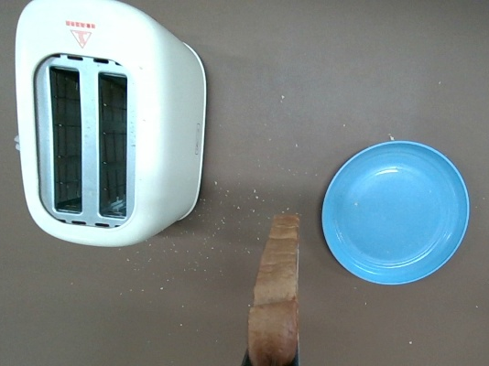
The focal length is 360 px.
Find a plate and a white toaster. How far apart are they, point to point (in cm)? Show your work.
Plate: at (396, 201), depth ≈ 49.2 cm
White toaster: at (112, 89), depth ≈ 32.4 cm
Gap across the image ≈ 32.3 cm
Depth gap = 49.2 - 32.4 = 16.8 cm
Straight-line distance = √(gap across the image² + depth gap²) = √(32.3² + 16.8²) = 36.4 cm
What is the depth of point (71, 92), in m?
0.335
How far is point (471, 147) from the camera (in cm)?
48.3
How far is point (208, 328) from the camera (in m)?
0.541
